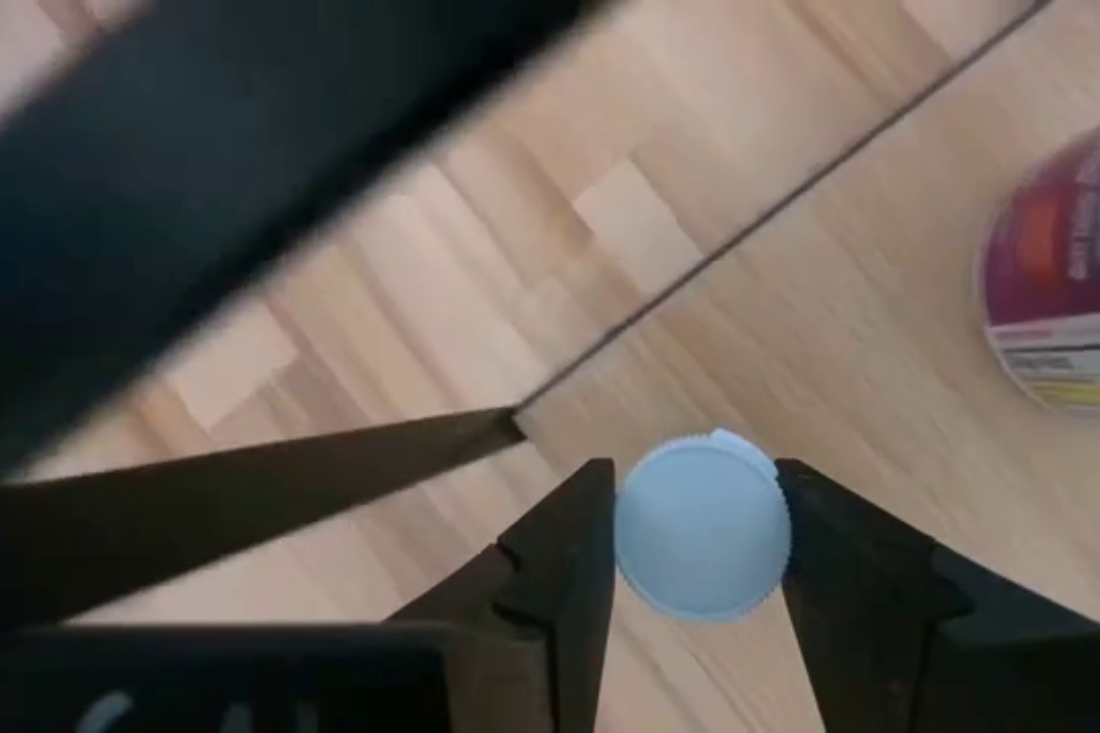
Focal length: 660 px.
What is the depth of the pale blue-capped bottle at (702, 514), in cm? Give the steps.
Real span ≈ 2.7 cm
Endpoints: (702, 434), (702, 619)
Apparent span = 619 - 434 = 185 px
Distance from the camera = focal length × real span / apparent span = 660 × 2.7 / 185 = 9.6 cm
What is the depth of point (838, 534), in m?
0.078
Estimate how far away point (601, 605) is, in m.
0.087
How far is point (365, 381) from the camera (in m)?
0.210
